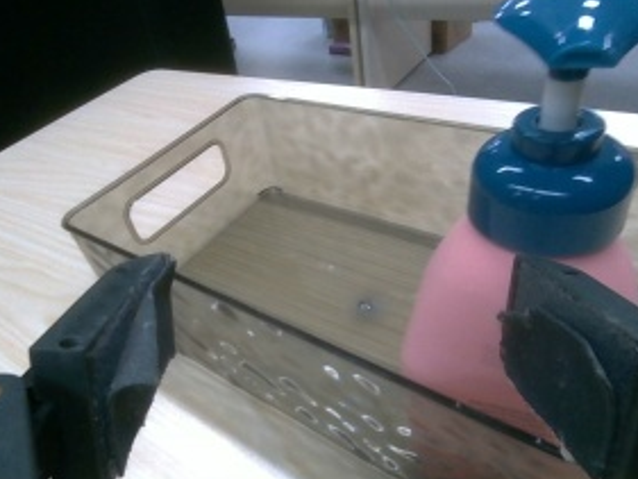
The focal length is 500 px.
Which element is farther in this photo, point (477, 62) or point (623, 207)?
point (477, 62)

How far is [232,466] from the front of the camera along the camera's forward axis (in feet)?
0.701

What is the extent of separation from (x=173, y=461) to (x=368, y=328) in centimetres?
11.6

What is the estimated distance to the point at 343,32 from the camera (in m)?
2.266

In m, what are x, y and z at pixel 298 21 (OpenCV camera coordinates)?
(-0.115, -1.196, 2.724)

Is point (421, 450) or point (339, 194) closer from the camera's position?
point (421, 450)

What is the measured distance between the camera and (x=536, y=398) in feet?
0.293

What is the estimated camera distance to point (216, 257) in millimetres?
322

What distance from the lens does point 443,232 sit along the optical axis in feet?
1.014

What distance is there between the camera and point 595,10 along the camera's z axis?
0.089 metres

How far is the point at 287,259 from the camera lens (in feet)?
1.021

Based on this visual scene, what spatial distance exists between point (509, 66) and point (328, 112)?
6.175 ft

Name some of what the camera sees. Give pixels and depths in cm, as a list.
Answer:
- pink soap bottle (480,307): 13.4 cm

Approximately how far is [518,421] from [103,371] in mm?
116

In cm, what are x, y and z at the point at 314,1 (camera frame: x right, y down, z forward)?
(-1.7, -81.0, 169.1)

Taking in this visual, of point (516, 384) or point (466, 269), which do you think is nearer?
point (516, 384)

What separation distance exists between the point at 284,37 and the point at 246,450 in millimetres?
2634

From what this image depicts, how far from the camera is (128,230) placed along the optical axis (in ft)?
0.916
